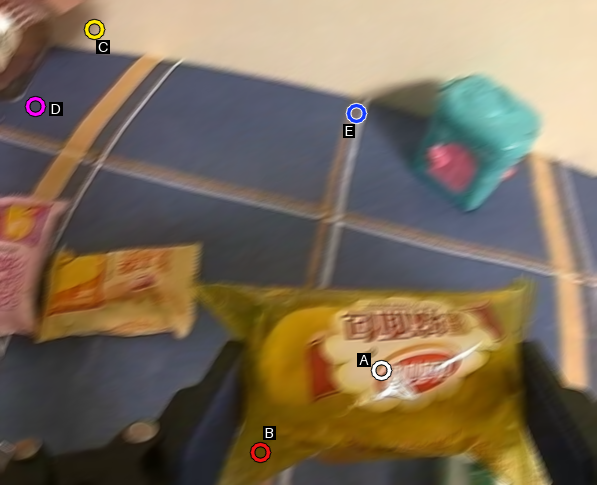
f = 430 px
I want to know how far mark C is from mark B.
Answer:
Estimated: 46.7 centimeters.
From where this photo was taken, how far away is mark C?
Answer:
Roughly 39.4 centimeters from the viewpoint.
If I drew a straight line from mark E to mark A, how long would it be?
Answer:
They're about 34.6 centimeters apart.
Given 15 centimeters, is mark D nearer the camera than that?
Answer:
nope
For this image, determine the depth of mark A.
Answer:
About 9.1 centimeters from the camera.
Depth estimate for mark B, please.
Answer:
It's roughly 10.1 centimeters from the lens.
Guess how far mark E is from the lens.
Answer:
Its depth is about 39.9 centimeters.
